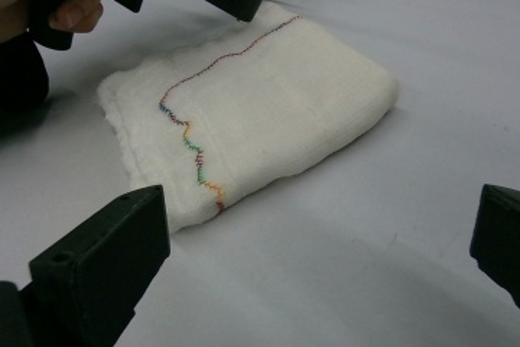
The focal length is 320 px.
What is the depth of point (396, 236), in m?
0.132
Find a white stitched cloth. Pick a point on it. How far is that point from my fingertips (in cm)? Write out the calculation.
Where the fingertips would meet: at (314, 191), depth ≈ 11.2 cm
White stitched cloth: at (227, 126), depth ≈ 16.8 cm
Ahead = object depth − fingertip depth = 16.8 − 11.2 = 5.6 cm
Right of the fingertips ≈ -4.2 cm
Down from the fingertips ≈ -3.2 cm
Distance = √(ahead² + right² + down²) = √(5.6² + (-4.2)² + (-3.2)²) = 7.7 cm
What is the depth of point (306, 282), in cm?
12.8
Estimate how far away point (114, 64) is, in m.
0.253
